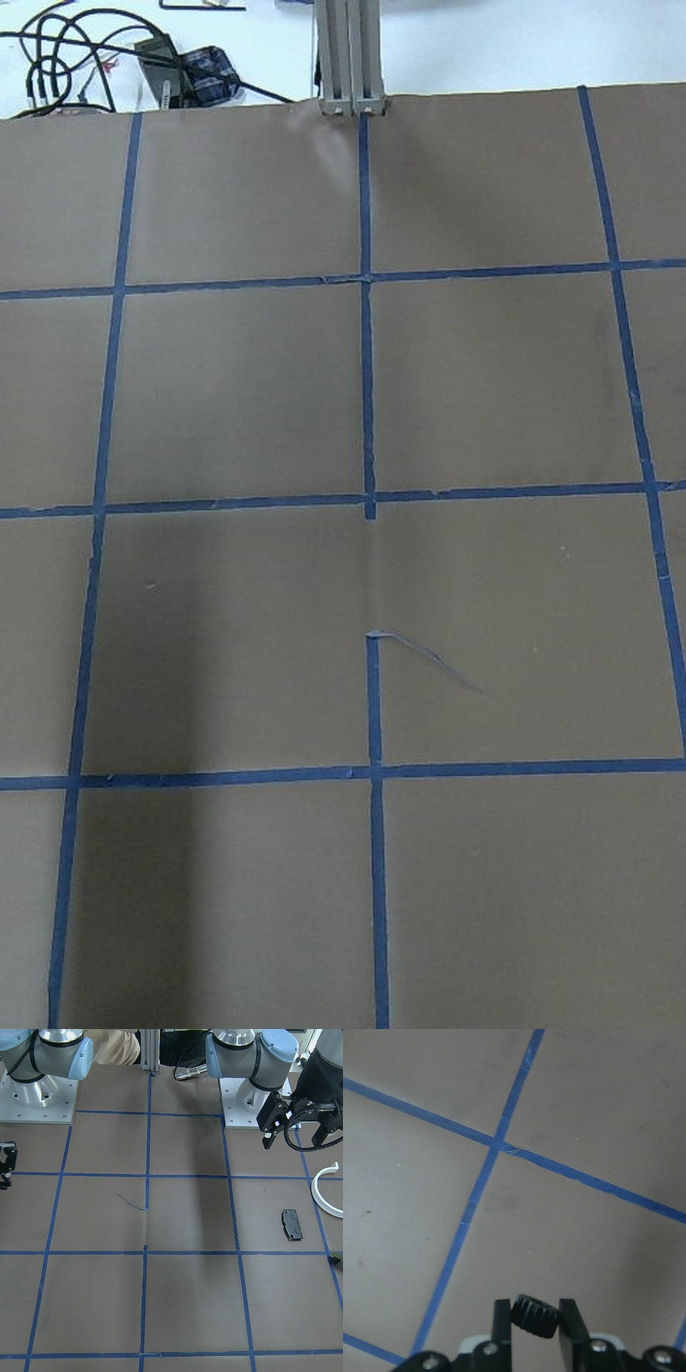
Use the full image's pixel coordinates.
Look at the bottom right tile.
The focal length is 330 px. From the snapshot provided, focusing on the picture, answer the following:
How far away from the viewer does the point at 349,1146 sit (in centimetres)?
32.7

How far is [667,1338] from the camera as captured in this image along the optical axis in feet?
1.077

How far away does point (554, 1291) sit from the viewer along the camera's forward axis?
1.078 feet

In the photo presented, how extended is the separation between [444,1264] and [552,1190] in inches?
5.09

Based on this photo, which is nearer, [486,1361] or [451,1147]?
[486,1361]

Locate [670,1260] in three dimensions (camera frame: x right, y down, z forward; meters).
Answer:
(0.152, 0.058, 0.325)

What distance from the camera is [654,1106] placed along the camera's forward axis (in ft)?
1.051

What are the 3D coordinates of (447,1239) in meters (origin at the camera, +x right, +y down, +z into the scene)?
(-0.066, 0.039, 0.329)

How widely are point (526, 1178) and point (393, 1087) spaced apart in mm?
158

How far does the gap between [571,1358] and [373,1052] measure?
1.075ft

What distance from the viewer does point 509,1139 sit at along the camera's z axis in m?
0.324

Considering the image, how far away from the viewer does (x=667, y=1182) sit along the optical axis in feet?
1.059

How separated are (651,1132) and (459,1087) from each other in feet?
0.624

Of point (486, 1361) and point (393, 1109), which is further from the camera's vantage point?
point (393, 1109)

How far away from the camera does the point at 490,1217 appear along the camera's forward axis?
1.074ft

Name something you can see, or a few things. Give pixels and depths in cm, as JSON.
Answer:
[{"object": "small black toothed bearing gear", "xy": [535, 1315], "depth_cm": 14.7}]

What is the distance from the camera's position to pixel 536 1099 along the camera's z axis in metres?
0.322
